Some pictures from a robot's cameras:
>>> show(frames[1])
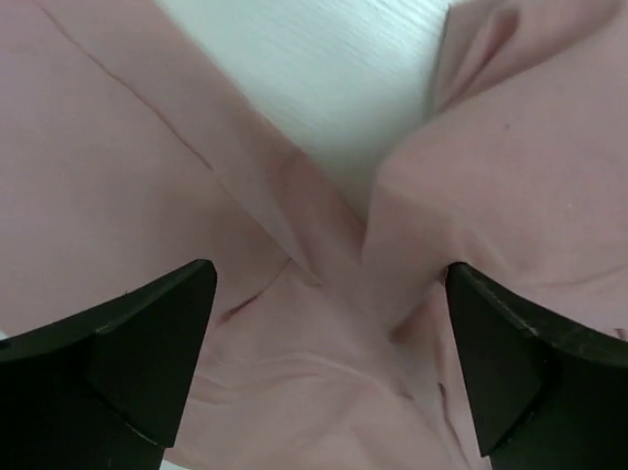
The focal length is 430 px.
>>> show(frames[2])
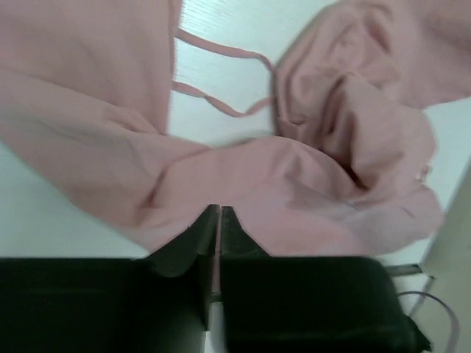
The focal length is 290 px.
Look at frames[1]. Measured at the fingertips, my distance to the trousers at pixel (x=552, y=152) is 16 centimetres.
